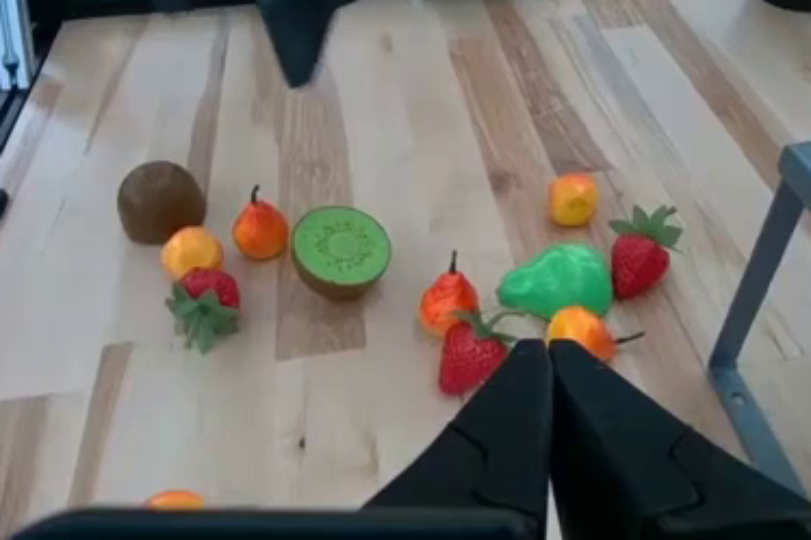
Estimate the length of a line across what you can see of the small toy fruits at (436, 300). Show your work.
Real size ≈ 2.8 cm
Opposite edges: (420, 312), (467, 280)
Size in pixels = sqrt((467 - 420)^2 + (312 - 280)^2) = 57 px
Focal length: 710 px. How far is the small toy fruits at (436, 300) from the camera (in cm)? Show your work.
Depth = focal length * real size / size in pixels = 710 * 2.8 / 57 = 34.9 cm
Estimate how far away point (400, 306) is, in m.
0.38
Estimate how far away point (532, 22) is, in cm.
60.9
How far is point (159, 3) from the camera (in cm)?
23.8
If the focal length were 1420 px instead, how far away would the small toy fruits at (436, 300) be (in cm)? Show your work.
Depth = focal length * real size / size in pixels = 1420 * 2.8 / 57 = 69.8 cm
